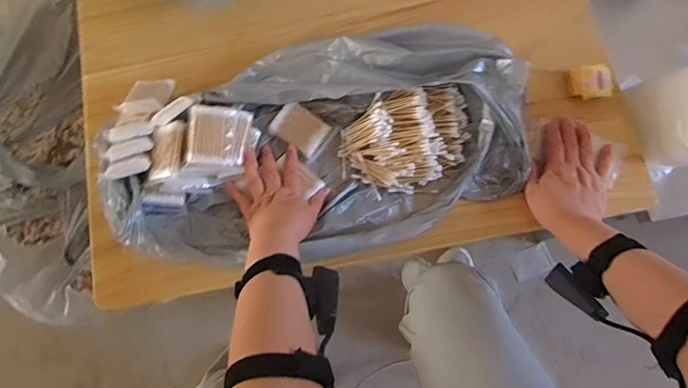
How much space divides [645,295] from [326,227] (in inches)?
14.32

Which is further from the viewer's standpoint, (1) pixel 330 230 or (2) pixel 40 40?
(2) pixel 40 40

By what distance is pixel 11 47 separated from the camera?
848 mm

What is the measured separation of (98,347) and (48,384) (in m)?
0.153

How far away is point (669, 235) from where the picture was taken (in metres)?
1.215

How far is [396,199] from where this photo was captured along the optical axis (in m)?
0.623

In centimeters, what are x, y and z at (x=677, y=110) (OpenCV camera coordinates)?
(43.8, -11.0, 59.4)

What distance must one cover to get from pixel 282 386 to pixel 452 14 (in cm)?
63.9

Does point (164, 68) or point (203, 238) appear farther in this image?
point (164, 68)

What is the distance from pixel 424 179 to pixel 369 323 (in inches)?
24.47

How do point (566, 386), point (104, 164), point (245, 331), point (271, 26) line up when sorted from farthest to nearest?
point (566, 386), point (271, 26), point (104, 164), point (245, 331)

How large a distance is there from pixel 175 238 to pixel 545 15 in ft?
2.190

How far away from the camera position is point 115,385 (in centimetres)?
112.4

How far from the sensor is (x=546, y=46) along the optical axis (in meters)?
0.740

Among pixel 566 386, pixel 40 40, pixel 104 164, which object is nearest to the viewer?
pixel 104 164

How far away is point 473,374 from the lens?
556 millimetres

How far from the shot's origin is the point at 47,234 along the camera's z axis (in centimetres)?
91.4

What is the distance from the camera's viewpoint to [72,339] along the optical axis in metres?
1.074

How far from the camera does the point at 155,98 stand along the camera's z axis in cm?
63.5

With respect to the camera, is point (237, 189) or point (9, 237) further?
point (9, 237)

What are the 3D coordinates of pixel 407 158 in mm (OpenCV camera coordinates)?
(86, -48, 609)

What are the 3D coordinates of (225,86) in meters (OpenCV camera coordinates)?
(-0.170, -0.154, 0.646)

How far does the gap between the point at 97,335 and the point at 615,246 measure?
1.103m
